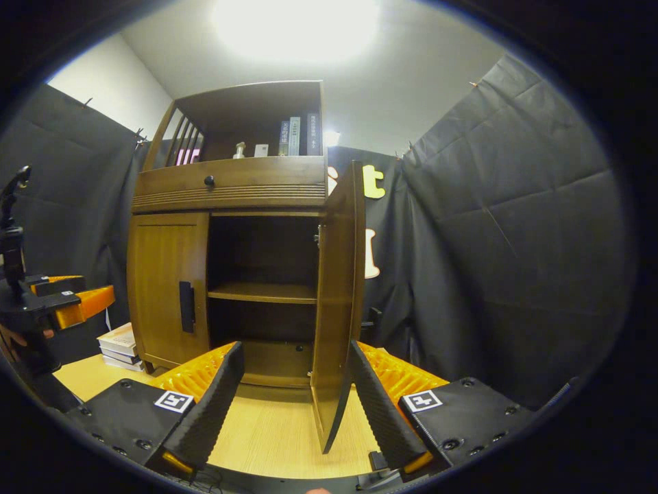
What's the depth to the spot at (186, 224)? Answer in a sentence.

The distance from the camera to the spot at (186, 224) comes out to 452 mm.

What's the depth to the spot at (289, 272)? Answer in a sentence.

The distance from the camera to the spot at (289, 272) comes out to 828 mm.

What's the depth to the spot at (458, 162)? Answer in a sentence.

The distance from the camera to the spot at (458, 162) comes out to 759 mm.

What's the depth to the spot at (386, 124)? Answer in a sentence.

The distance from the camera to the spot at (386, 124) comes out to 1358 mm.

What's the depth to the spot at (151, 339)? Answer in a sentence.

The distance from the camera to the spot at (151, 339) comes out to 414 mm.

What's the depth to the spot at (337, 146)? Answer in a sentence.

The distance from the camera to the spot at (337, 146) comes out to 1346 mm.

Depth reading at the spot at (384, 330)? Answer in a sentence.

The distance from the camera to the spot at (384, 330) is 1179 mm.

What is the direct line distance between the spot at (384, 330) and the spot at (458, 162)? Answer in a sentence.

The direct distance between the spot at (384, 330) and the spot at (458, 162) works out to 1060 mm.

